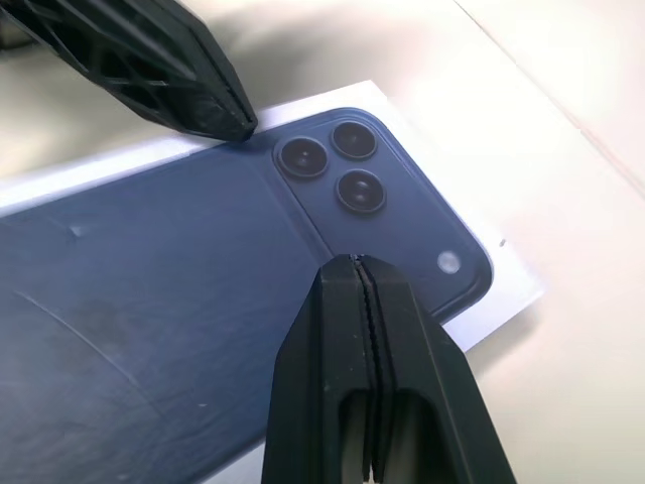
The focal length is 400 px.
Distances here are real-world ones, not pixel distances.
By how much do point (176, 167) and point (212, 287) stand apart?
1.65 inches

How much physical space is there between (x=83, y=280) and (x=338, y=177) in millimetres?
78

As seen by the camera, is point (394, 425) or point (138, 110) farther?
point (138, 110)

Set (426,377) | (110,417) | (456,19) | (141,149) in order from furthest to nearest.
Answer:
(456,19), (141,149), (110,417), (426,377)

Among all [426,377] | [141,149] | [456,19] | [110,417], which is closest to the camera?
[426,377]

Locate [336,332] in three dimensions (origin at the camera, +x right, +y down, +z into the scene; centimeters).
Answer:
(0.3, 1.5, 6.6)

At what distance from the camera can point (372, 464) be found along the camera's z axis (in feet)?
0.213

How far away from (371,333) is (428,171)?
0.305ft

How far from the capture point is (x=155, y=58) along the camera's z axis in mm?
106

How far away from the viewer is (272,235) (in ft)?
0.373

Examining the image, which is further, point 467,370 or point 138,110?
point 138,110

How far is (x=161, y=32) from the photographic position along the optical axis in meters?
0.102

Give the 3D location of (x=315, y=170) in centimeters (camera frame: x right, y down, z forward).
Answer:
(0.0, -2.3, 13.0)

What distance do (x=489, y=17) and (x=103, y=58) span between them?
0.251 metres

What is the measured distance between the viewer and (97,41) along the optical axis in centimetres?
10.5

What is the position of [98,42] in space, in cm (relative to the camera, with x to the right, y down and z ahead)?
(-5.9, -5.3, 10.6)

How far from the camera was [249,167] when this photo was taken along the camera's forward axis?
4.90 inches

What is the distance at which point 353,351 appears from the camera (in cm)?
6.3

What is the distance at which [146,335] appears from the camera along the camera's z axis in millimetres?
92

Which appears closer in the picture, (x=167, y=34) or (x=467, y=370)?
(x=467, y=370)

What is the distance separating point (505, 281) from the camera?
132 mm

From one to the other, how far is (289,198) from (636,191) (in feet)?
0.651

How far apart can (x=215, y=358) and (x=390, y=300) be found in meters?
0.046
